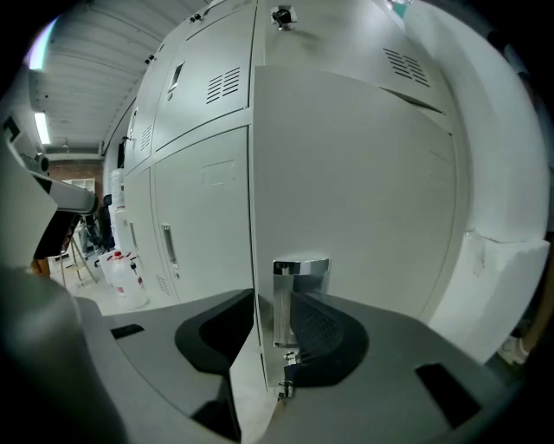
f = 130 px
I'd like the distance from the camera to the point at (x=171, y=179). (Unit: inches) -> 8.5 inches
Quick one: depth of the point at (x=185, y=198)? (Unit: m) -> 0.209 meters
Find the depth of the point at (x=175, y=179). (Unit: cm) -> 21.1 centimeters
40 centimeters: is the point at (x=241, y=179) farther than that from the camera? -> no
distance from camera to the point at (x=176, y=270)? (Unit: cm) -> 26.6 centimeters
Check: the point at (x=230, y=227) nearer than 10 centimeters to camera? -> no
